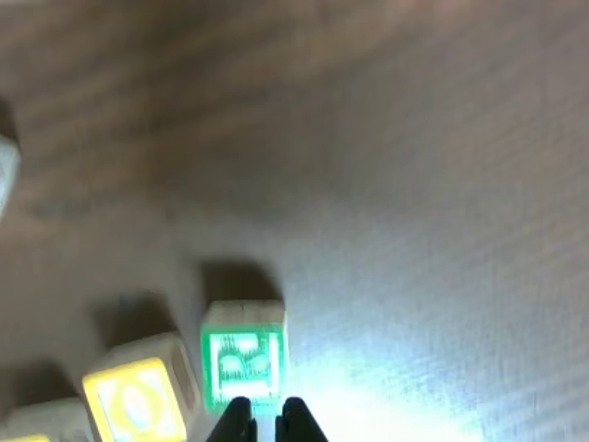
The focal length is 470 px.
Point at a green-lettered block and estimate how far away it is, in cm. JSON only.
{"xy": [244, 333], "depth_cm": 15.2}
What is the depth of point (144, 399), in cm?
16.0
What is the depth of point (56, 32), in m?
0.17
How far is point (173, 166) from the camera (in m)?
0.18
